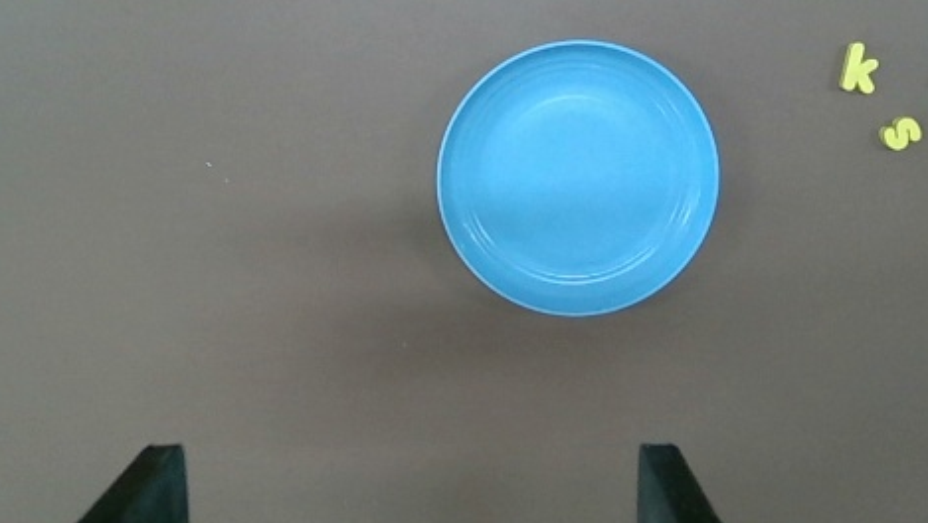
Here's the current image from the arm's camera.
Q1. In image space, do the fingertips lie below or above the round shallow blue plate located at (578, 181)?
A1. In the photo, the fingertips are below the round shallow blue plate located at (578, 181).

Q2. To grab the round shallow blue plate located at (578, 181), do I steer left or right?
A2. Confirmed: right.

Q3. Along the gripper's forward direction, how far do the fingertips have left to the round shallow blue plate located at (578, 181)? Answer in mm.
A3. 395 mm ahead.

